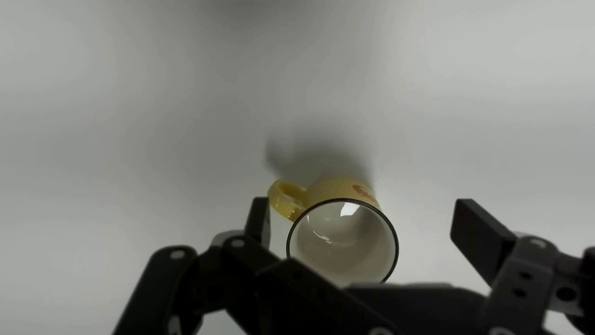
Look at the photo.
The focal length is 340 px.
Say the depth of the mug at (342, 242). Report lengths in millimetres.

371 mm

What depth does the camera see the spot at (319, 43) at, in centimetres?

31.7 cm

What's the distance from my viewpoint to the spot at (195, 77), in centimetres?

33.4 cm

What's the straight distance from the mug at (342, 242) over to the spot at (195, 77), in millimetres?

228 mm

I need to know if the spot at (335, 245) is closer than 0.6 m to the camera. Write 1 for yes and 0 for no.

1

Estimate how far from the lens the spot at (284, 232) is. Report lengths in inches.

15.1 in

